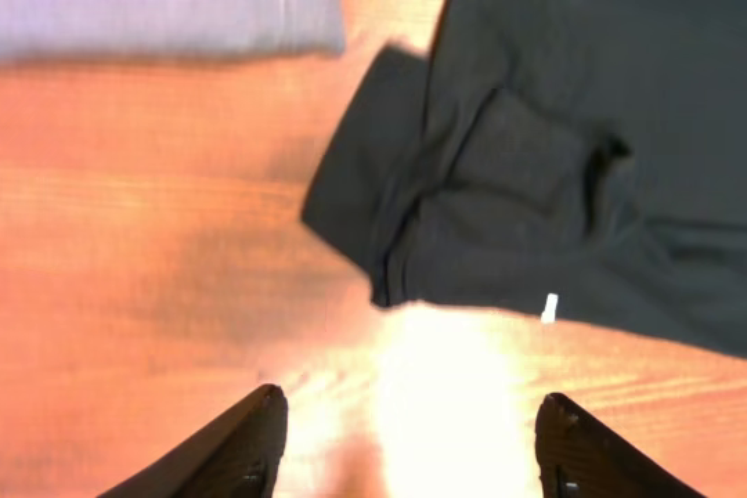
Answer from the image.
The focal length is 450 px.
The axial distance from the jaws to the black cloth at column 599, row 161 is 12.1 inches.
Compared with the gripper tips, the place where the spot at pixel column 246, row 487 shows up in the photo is lower.
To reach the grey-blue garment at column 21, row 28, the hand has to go left.
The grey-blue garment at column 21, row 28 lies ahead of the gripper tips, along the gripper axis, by 9.0 inches.
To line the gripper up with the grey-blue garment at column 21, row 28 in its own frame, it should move 9.4 inches left and 2.9 inches up.
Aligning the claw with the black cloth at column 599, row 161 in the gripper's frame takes 6.2 inches right and 1.1 inches down.
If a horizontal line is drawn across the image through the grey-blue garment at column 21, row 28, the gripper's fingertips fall below it.
